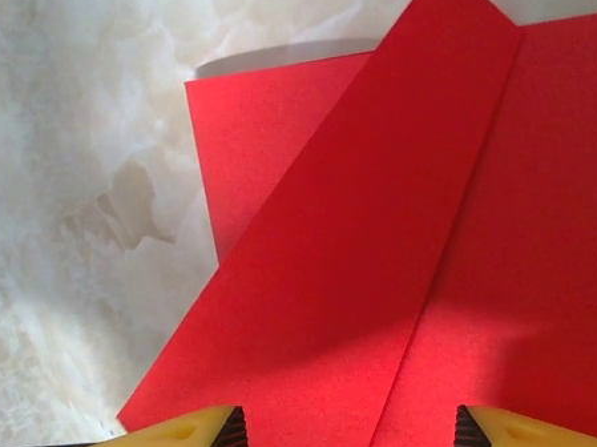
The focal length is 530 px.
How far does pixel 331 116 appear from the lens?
102 millimetres

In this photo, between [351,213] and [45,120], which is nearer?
[351,213]

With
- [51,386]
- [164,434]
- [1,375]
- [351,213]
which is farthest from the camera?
[1,375]

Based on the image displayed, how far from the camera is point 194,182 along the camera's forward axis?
14.6 centimetres

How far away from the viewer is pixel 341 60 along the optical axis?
10.0 centimetres

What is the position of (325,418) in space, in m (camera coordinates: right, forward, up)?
(0.006, 0.121, -0.046)

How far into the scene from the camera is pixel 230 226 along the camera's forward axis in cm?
13.8

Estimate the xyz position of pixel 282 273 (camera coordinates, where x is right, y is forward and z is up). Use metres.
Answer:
(-0.003, 0.119, -0.011)

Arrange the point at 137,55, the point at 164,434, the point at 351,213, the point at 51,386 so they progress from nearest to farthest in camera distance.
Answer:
the point at 164,434 → the point at 351,213 → the point at 137,55 → the point at 51,386

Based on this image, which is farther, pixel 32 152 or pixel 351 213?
pixel 32 152

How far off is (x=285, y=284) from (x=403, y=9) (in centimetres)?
6.2

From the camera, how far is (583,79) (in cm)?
7.1

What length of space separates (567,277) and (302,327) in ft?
0.20

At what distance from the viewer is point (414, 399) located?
0.348ft

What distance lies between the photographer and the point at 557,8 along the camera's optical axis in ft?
0.23

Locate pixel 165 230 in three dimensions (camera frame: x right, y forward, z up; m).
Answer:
(-0.040, 0.164, -0.002)

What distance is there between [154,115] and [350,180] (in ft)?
0.24

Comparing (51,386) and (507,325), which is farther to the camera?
(51,386)

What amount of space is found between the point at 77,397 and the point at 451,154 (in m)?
0.25

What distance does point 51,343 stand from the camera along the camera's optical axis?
0.28 metres

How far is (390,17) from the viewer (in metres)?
0.09
